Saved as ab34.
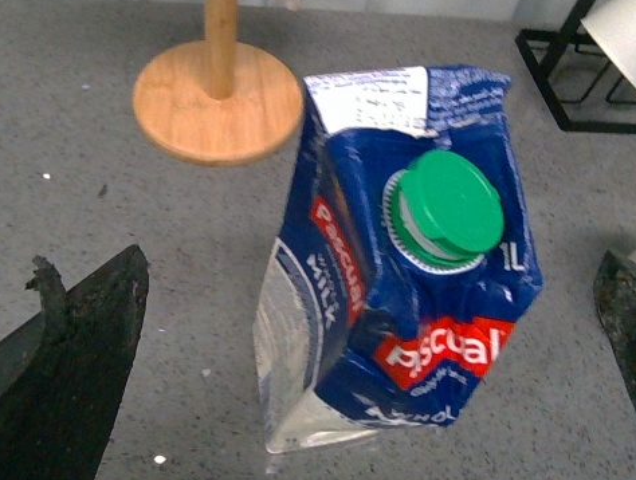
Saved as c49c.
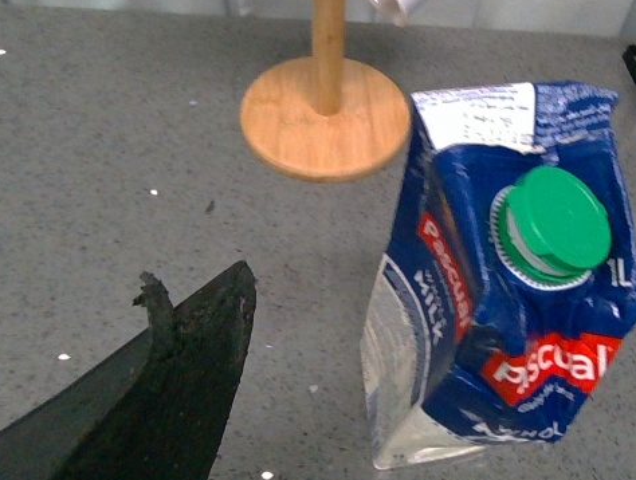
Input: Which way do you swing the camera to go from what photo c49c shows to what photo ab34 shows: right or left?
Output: Right.
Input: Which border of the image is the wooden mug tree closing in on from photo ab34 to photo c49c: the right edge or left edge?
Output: Right edge.
